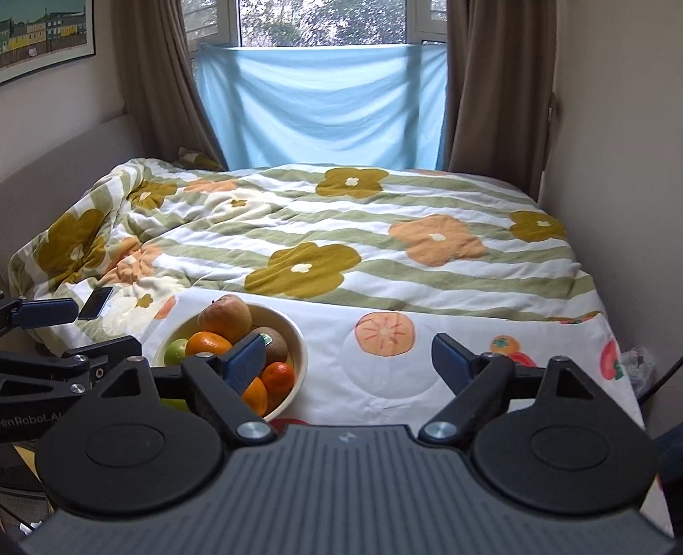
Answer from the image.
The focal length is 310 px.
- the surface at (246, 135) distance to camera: 1576 millimeters
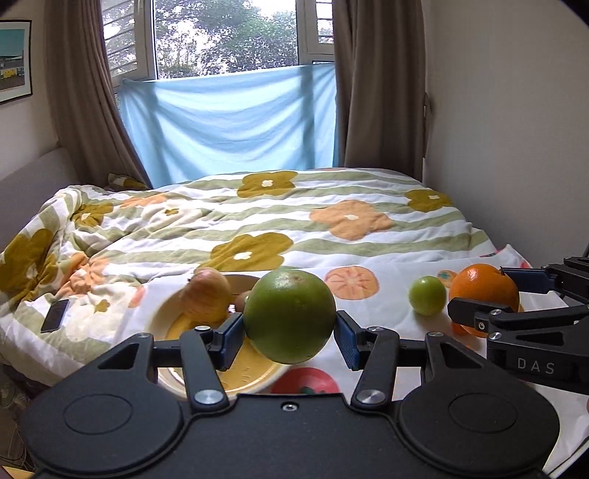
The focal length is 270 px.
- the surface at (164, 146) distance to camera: 1451 millimeters
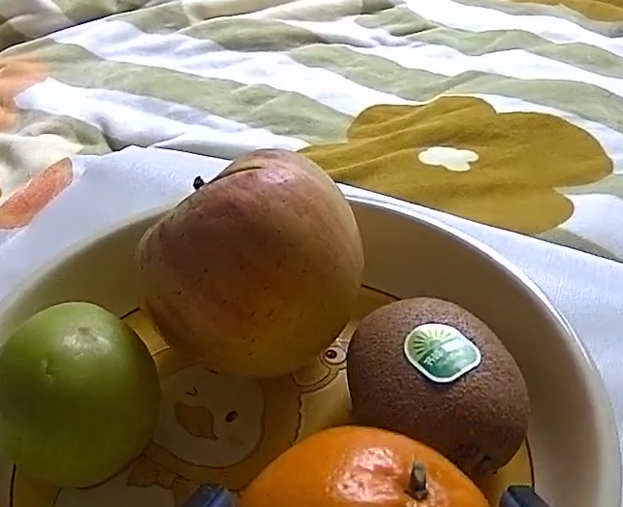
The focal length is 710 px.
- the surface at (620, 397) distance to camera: 233 millimeters
